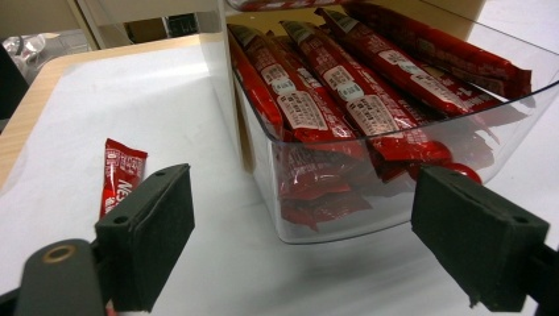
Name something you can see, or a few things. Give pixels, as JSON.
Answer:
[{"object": "clear plastic bin", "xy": [330, 217]}]

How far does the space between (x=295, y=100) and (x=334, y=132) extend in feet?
0.069

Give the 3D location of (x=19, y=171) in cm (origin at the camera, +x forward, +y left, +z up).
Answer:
(19.4, 17.8, -0.9)

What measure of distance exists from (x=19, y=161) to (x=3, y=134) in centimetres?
8.8

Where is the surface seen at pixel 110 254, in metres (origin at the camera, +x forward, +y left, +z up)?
(0.065, 0.039, -0.022)

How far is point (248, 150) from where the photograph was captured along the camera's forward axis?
14.1 cm

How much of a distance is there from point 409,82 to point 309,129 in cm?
5.8

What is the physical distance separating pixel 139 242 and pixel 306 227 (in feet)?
0.181

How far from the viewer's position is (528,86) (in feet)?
0.382

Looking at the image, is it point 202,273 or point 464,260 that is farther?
point 202,273

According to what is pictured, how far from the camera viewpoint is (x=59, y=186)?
7.20 inches

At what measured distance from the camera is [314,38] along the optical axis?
0.545 feet

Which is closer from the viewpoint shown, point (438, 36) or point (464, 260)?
point (464, 260)

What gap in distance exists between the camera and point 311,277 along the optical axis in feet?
0.448

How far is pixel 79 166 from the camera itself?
0.639 ft

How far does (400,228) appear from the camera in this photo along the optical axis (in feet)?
0.500

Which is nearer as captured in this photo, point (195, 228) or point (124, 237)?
point (124, 237)

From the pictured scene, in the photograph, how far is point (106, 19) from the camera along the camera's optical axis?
1325 mm
